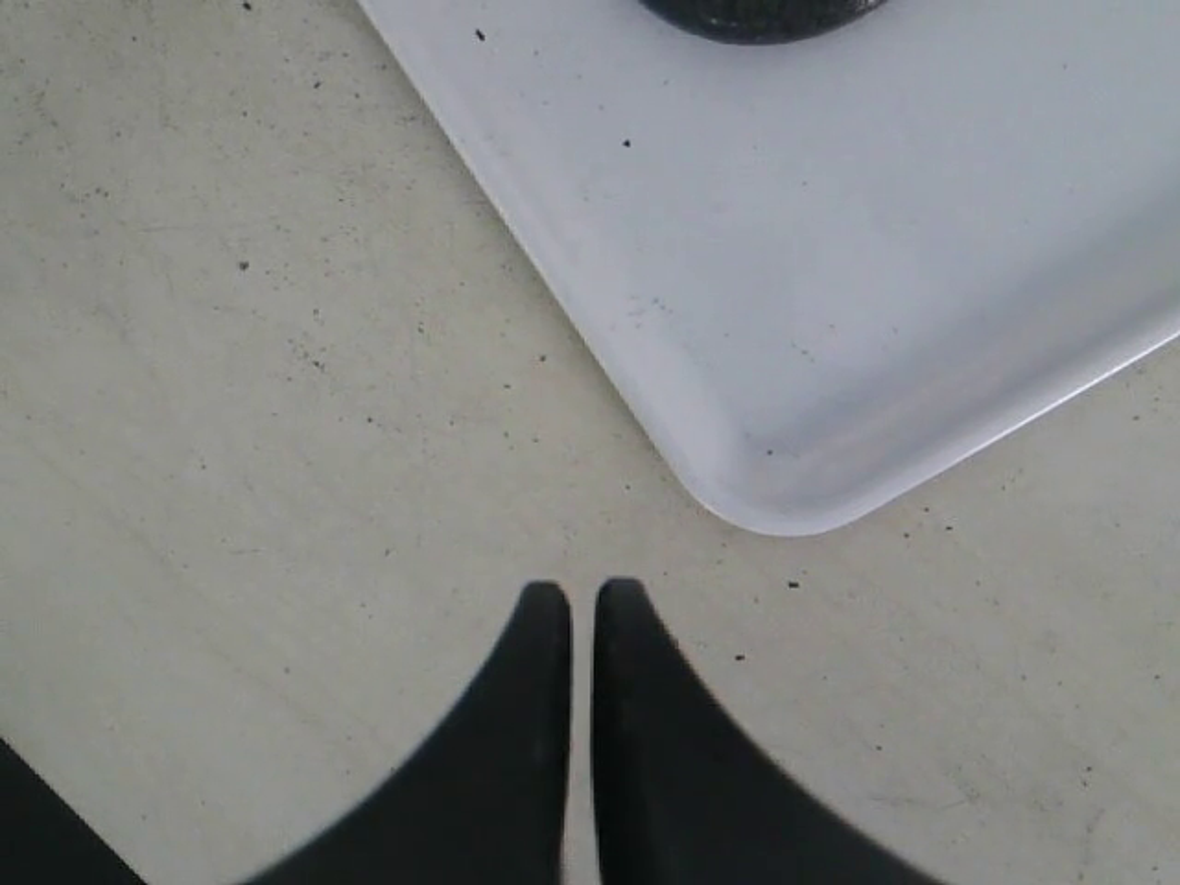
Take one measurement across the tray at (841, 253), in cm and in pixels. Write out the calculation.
True size: about 12.1 cm
Edges: (770, 47), (770, 533)
Size in pixels = 533 - 47 = 486 px
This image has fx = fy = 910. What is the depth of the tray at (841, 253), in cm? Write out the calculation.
Distance = focal length * true size / size in pixels = 910 * 12.1 / 486 = 22.7 cm
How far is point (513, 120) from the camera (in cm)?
23.6
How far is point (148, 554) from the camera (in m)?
0.28
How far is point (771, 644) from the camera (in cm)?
24.7
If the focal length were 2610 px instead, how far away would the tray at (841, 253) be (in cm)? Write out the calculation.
Distance = focal length * true size / size in pixels = 2610 * 12.1 / 486 = 65.0 cm
